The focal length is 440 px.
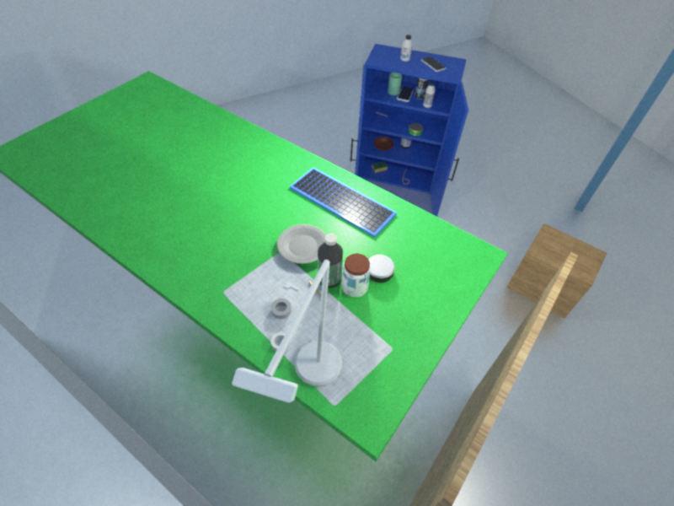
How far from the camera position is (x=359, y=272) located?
3.870 ft

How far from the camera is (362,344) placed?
3.861ft

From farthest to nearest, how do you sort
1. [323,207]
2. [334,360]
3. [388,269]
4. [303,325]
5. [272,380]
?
1. [323,207]
2. [388,269]
3. [303,325]
4. [334,360]
5. [272,380]

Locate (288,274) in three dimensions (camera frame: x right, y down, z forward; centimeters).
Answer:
(-14.3, 6.4, 131.3)

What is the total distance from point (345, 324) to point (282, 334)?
17.2 centimetres

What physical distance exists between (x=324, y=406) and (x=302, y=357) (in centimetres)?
13.1

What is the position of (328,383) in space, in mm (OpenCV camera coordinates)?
(-22, 322, 1097)

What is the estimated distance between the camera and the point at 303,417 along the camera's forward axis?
1.99 metres

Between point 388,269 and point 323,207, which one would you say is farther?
point 323,207

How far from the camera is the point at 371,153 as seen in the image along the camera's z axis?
2828 mm

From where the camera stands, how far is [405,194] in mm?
2905

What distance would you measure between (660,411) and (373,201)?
1.74 meters

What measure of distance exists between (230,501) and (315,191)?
4.192 feet

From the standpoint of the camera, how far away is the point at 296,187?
1.53 metres

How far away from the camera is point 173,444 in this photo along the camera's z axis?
6.245 ft

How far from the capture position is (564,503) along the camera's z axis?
1.80 metres

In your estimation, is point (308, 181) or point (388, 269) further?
point (308, 181)

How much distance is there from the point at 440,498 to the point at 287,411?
47.18 inches

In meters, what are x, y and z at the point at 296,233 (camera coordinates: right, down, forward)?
(-0.129, -0.063, 1.403)

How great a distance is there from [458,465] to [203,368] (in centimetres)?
149.7

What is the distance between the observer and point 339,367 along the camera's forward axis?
1.12 m

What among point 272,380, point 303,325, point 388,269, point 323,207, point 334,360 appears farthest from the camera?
point 323,207

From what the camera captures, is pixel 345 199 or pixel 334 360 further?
pixel 345 199
